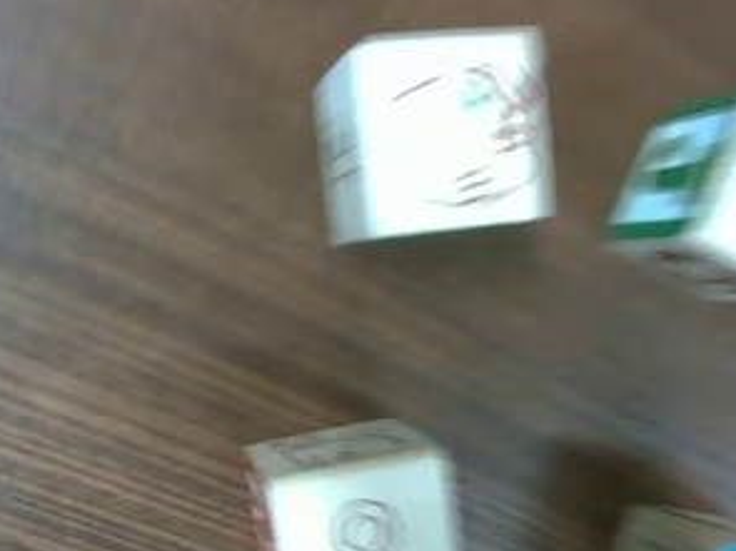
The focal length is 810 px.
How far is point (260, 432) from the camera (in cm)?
17.1
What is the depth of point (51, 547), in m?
0.16
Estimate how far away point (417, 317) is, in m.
0.18
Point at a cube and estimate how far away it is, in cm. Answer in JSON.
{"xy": [432, 95], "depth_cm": 14.1}
